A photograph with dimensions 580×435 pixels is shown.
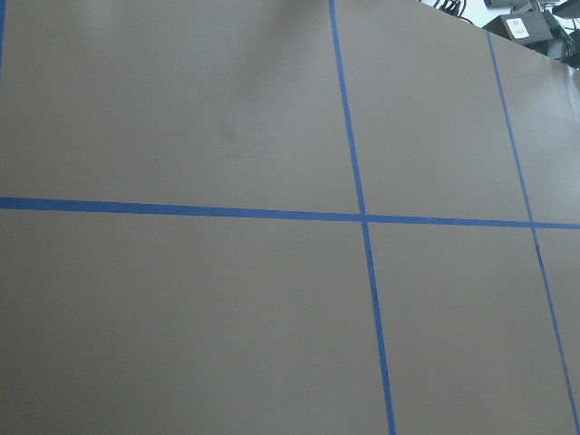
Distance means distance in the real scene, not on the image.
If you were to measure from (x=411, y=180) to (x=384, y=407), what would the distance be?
0.308 m

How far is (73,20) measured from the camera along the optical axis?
413 mm

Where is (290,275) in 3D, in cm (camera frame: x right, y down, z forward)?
(0.1, 6.2, 46.7)

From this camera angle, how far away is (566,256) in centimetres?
77.9

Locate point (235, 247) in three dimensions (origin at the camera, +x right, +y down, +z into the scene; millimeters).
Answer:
(-57, 30, 441)

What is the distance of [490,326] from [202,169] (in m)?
0.475

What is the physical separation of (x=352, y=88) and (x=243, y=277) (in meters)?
0.323

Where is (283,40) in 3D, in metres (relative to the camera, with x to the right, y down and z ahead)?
(-0.009, -0.234, 0.549)

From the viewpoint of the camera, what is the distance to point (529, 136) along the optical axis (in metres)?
0.819

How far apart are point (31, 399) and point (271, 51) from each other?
0.447 m

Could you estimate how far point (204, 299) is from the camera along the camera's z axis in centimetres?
41.1

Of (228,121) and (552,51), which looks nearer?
(228,121)

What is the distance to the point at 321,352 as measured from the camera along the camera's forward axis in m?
0.463

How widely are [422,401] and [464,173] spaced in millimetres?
360

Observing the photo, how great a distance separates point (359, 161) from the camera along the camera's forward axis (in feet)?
1.854

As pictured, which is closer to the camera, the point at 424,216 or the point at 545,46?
the point at 424,216

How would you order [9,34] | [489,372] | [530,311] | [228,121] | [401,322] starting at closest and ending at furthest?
[9,34], [228,121], [401,322], [489,372], [530,311]

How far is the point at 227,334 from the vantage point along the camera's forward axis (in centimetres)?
41.4

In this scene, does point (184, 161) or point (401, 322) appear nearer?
point (184, 161)

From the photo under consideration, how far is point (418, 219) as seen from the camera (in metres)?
0.596

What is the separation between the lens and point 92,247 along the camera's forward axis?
37.1 centimetres

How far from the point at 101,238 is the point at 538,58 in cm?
97.9

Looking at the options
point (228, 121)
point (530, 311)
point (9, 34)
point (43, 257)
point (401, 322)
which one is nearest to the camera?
point (43, 257)
